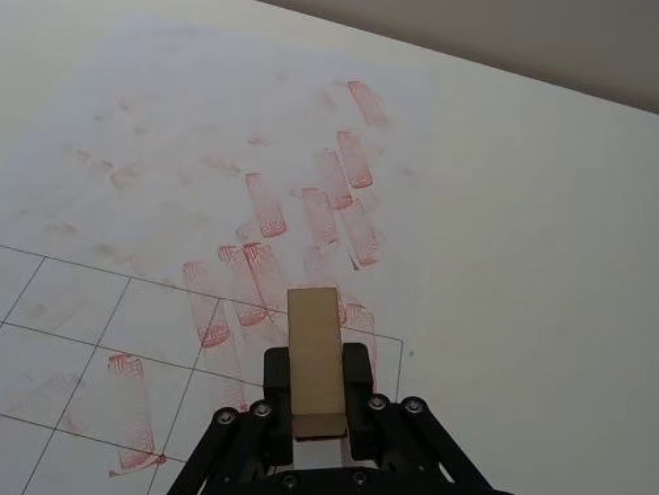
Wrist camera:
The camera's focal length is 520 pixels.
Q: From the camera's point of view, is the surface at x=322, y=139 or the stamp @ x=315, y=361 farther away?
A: The more distant is the surface at x=322, y=139.
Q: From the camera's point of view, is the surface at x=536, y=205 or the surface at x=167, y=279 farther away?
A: The more distant is the surface at x=536, y=205.
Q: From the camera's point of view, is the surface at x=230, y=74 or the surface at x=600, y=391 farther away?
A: The more distant is the surface at x=230, y=74.
